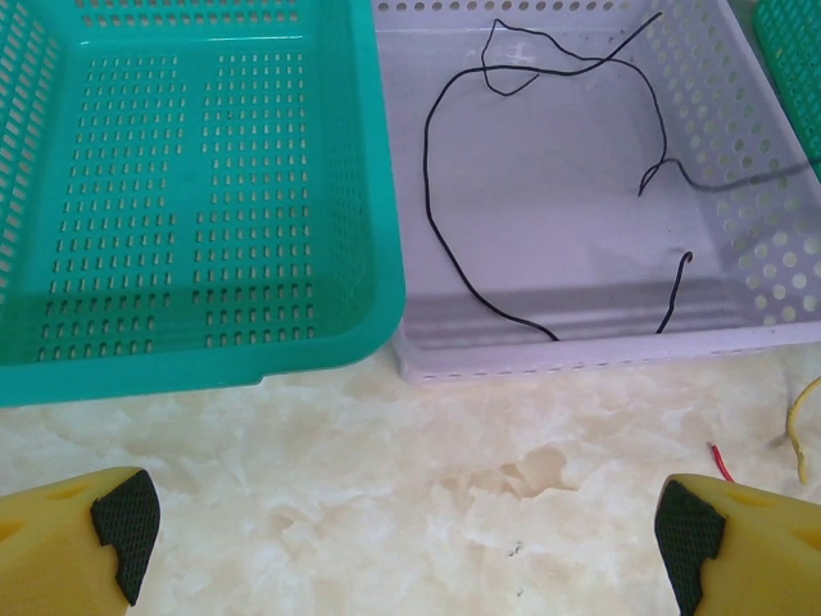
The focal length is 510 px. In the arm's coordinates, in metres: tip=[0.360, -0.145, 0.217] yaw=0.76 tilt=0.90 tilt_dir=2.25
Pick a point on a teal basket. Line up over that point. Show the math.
Teal basket: pixel (200, 230)
Where the gripper would land: (367, 529)
Gap right in the image: about -0.120 m
Gap up in the image: about 0.184 m
Image right, in the arm's axes = (cos(yaw), sin(yaw)) = (cos(0.76), sin(0.76)) = (0.725, 0.689)
Image up, in the arm's axes = (-sin(yaw), cos(yaw)) = (-0.689, 0.725)
Move = gap right * image right + gap up * image up = -0.120 * (0.725, 0.689) + 0.184 * (-0.689, 0.725) = (-0.214, 0.051) m
Target = tip + move = (0.360, -0.145) + (-0.214, 0.051) = (0.146, -0.094) m
Distance to move = sqrt((-0.214)^2 + 0.051^2) = 0.220 m
Lined up before moving (within 0.02 m)? 0.220 >= 0.02, so no
